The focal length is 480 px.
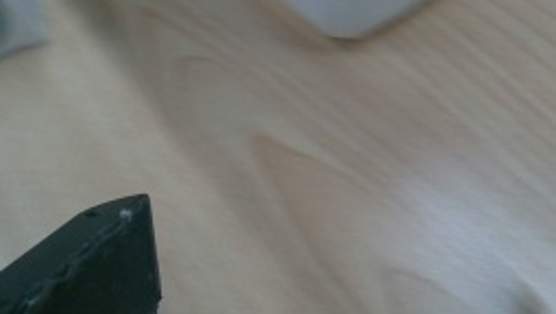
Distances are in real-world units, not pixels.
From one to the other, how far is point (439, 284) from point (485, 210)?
0.083ft

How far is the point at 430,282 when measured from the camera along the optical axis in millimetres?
119

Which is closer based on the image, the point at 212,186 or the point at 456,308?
the point at 456,308

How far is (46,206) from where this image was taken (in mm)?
152

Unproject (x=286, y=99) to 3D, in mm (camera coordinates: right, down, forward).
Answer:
(3, -18, 154)

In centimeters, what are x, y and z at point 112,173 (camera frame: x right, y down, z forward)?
(-5.0, 0.5, 15.3)

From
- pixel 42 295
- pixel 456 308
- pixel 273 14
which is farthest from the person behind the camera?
pixel 273 14

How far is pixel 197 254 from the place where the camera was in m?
0.135

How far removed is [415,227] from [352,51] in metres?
0.065

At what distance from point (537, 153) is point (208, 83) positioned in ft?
0.347

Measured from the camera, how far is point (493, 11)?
157 millimetres

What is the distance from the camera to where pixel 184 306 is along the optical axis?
12.9 centimetres

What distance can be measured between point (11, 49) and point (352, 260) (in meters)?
0.142

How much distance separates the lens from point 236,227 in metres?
0.137

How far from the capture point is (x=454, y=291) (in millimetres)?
117

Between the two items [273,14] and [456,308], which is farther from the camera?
[273,14]

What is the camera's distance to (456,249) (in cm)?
12.2

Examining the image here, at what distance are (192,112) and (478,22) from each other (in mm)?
100

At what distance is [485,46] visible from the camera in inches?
5.93

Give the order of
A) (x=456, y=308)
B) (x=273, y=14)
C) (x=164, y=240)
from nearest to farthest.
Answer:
(x=456, y=308)
(x=164, y=240)
(x=273, y=14)

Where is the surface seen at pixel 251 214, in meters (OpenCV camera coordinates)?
(-0.007, 0.017, 0.138)

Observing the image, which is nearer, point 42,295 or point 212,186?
point 42,295
